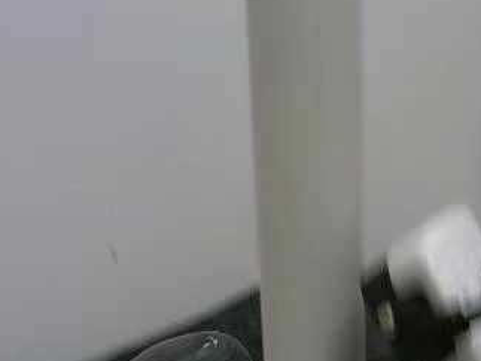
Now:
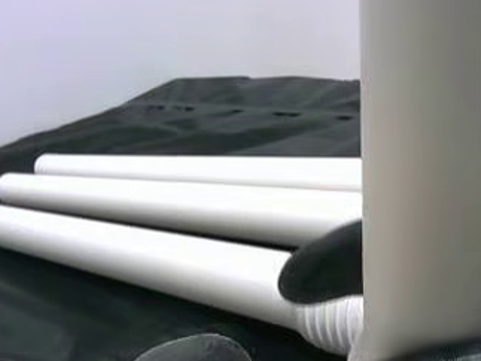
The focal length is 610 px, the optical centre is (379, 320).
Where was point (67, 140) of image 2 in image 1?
out of view
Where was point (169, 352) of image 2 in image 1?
on the gripper
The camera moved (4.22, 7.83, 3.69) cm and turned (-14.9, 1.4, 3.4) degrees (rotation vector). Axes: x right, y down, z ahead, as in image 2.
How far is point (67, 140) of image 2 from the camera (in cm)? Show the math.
Match in image 1: out of view, so can't triangulate
Depth ≈ 62.7 cm
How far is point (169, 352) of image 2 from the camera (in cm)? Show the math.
Match in image 1: it moves with the camera, so can't triangulate
Depth ≈ 8.4 cm
